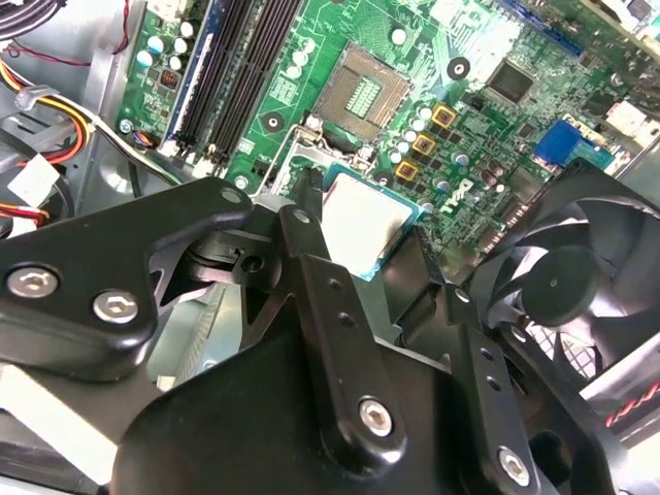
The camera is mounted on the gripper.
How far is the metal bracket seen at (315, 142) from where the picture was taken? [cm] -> 24
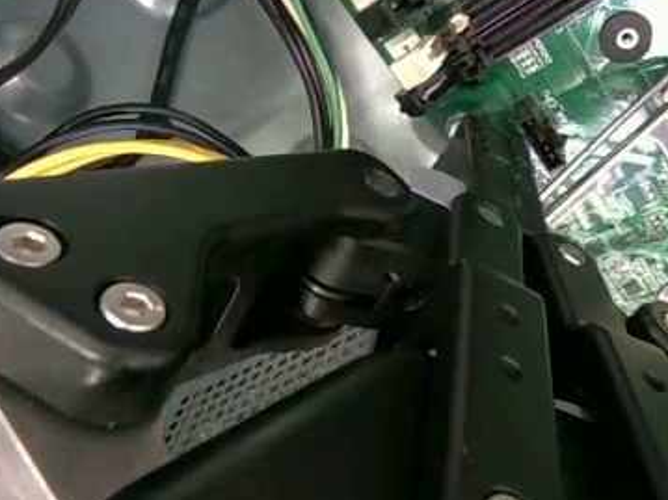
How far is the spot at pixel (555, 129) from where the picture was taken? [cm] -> 17
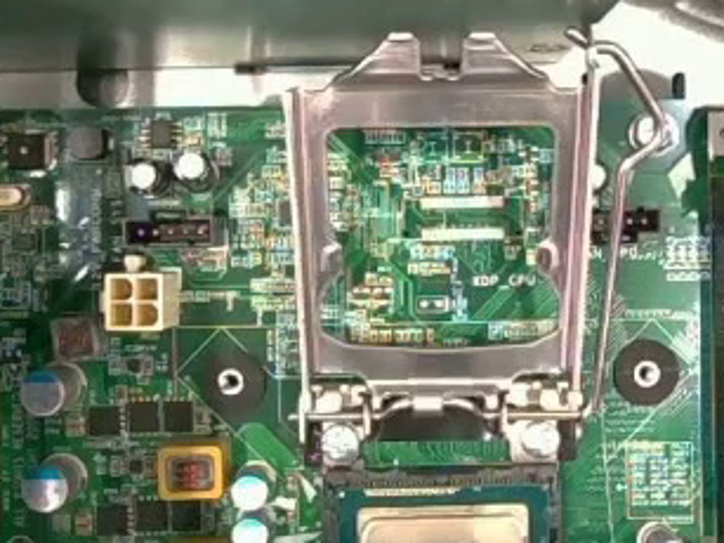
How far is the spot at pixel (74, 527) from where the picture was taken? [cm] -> 17
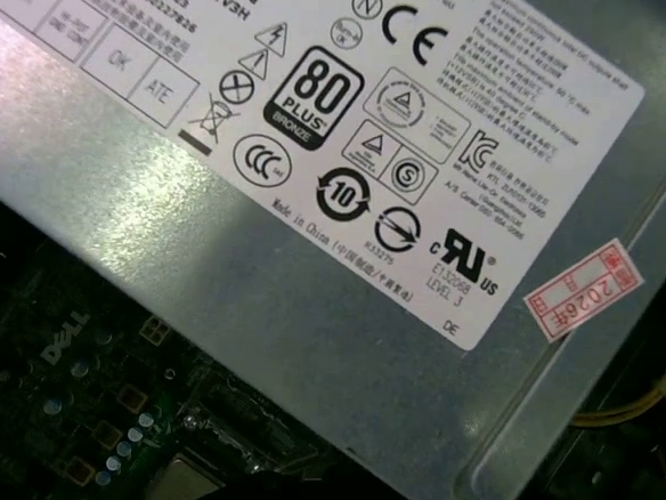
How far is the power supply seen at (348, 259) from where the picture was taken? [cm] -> 6
